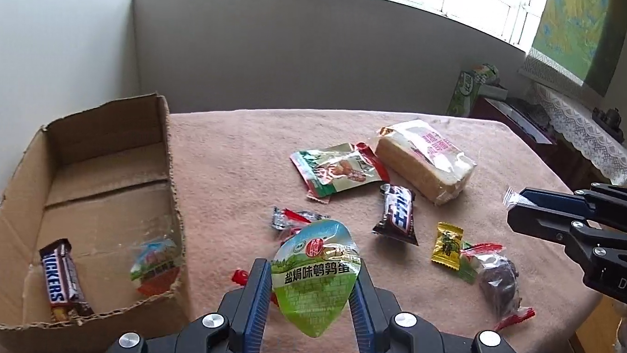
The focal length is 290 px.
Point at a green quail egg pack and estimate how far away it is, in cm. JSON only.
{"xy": [315, 279], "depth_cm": 10.7}
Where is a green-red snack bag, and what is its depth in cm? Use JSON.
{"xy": [338, 172], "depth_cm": 29.1}
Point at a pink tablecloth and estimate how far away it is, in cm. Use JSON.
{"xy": [241, 172], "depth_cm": 28.6}
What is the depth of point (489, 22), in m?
1.527
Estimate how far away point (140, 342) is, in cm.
6.2
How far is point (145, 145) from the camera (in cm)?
29.8
